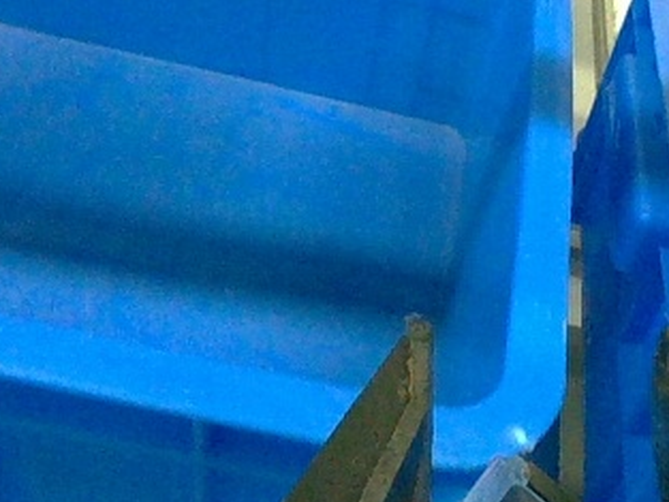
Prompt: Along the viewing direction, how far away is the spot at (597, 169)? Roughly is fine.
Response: approximately 0.40 metres

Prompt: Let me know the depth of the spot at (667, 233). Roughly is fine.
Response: approximately 0.27 metres

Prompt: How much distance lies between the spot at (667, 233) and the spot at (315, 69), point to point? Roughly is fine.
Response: approximately 0.29 metres

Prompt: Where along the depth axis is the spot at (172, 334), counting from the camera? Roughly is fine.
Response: approximately 0.42 metres

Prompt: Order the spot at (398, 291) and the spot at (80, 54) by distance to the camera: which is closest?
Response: the spot at (398, 291)

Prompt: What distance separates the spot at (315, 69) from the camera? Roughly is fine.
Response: approximately 0.52 metres

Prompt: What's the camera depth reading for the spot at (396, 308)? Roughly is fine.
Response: approximately 0.44 metres

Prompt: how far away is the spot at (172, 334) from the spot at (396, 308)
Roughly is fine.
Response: approximately 0.11 metres

